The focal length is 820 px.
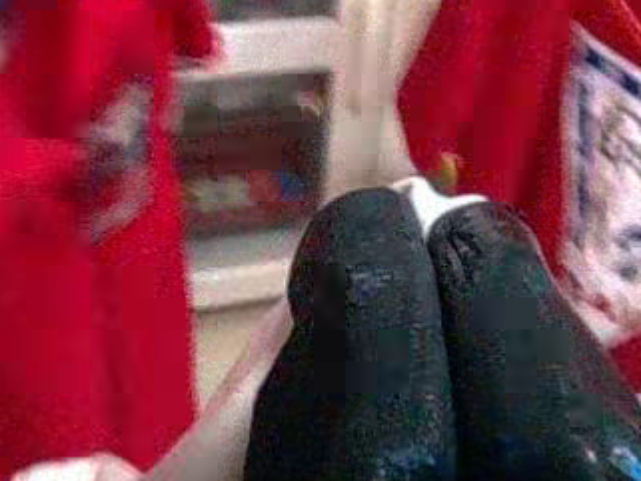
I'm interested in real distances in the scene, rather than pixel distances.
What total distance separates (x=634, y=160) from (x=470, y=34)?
0.423ft

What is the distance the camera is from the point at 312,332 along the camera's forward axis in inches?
2.80

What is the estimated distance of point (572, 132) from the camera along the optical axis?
512 millimetres

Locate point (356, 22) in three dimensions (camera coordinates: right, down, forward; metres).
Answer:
(0.043, -0.255, 0.931)

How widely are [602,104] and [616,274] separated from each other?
0.378 feet

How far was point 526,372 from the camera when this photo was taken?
64 millimetres

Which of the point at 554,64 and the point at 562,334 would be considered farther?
the point at 554,64

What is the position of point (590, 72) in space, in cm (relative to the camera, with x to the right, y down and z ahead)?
(16.6, -10.3, 48.7)

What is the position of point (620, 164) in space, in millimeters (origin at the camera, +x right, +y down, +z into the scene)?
(189, -48, 502)

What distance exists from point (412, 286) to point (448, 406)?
0.039ft

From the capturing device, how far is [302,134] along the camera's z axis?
1.061 metres

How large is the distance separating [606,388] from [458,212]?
0.092 feet

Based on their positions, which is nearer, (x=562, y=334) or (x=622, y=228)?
(x=562, y=334)

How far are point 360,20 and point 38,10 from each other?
0.620 meters

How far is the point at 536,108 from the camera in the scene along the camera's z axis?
512mm

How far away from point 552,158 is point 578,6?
10.4 cm

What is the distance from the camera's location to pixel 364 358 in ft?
0.211

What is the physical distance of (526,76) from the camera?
49.6 centimetres

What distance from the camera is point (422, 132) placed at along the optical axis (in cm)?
55.9

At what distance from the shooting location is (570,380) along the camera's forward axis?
6.4 centimetres
